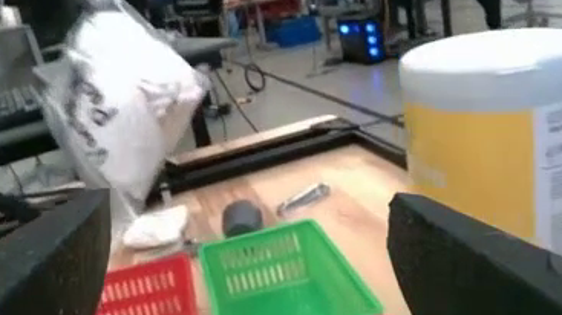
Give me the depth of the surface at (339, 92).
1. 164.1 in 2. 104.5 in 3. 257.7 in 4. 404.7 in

1

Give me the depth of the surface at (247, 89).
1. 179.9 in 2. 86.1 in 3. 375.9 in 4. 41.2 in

1

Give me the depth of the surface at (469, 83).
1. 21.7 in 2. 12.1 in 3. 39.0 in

2

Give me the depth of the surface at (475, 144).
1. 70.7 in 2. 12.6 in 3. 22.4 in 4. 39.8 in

2

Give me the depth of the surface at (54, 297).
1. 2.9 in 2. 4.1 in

1

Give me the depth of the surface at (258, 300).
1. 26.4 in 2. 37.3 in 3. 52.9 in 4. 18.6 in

4

